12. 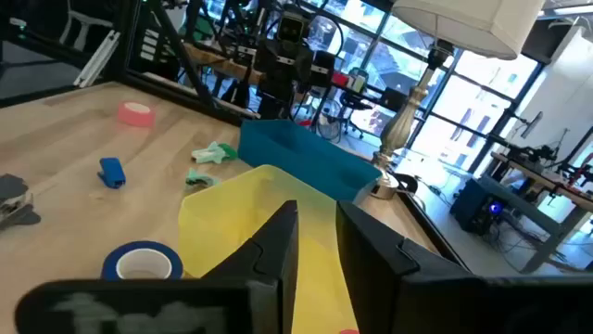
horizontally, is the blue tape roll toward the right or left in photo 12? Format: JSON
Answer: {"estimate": "left"}
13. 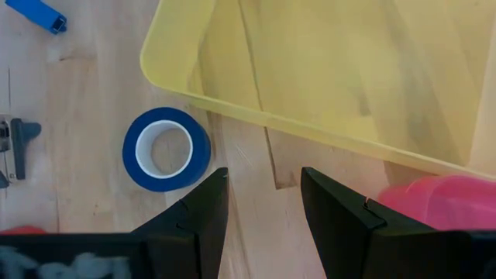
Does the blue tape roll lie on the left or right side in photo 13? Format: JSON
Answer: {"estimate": "left"}
